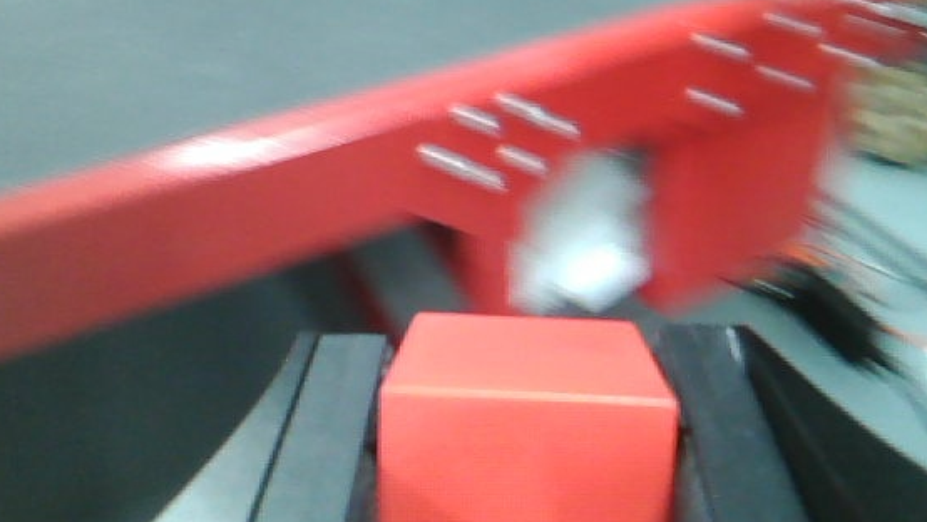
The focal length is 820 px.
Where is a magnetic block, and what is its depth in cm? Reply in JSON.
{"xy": [529, 447], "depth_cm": 9.1}
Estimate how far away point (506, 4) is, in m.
0.663
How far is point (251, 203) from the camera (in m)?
0.587
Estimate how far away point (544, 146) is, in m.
0.683
